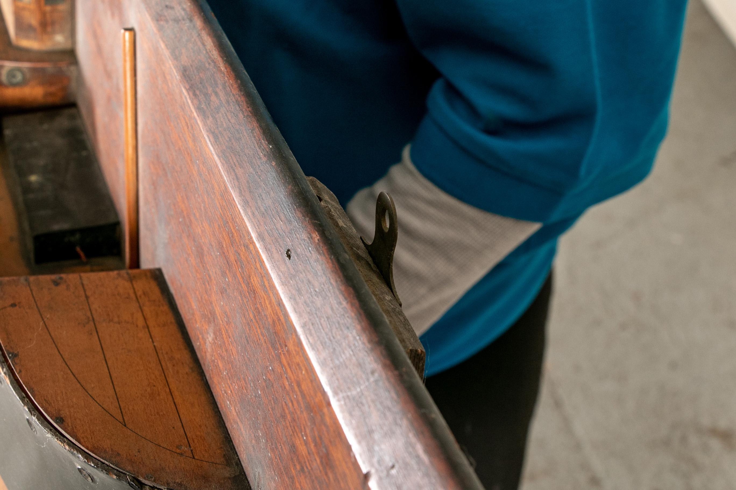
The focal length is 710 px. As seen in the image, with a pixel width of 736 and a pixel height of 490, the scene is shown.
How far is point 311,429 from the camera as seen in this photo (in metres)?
0.36

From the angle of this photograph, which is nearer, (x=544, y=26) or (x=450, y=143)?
(x=544, y=26)

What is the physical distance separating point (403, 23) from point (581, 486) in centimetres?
132

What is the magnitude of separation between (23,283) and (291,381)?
0.28 m

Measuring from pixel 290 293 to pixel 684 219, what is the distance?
2.02 m

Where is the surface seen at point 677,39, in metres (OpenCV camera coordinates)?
(0.30, -0.20, 0.69)

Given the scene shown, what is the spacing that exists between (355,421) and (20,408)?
262mm

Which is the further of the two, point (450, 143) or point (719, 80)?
point (719, 80)

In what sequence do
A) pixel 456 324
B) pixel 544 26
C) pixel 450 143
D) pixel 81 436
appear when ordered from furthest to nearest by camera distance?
pixel 456 324 → pixel 450 143 → pixel 544 26 → pixel 81 436

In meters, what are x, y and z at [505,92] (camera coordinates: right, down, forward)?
(0.13, -0.14, 0.65)

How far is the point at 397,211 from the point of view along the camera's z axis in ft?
2.43

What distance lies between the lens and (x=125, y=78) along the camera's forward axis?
617 mm

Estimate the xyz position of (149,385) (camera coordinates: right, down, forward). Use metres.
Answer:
(-0.15, 0.10, 0.50)

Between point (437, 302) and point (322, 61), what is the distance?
275 millimetres

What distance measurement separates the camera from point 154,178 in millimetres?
600

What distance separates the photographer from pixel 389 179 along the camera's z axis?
755mm

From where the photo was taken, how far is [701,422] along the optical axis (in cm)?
177

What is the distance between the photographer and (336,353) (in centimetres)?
34

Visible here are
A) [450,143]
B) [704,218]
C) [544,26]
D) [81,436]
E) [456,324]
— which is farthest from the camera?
[704,218]

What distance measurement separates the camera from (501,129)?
0.68 metres

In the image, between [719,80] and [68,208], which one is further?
[719,80]

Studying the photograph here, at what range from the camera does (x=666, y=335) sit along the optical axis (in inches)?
74.9

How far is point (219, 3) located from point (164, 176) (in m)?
0.24
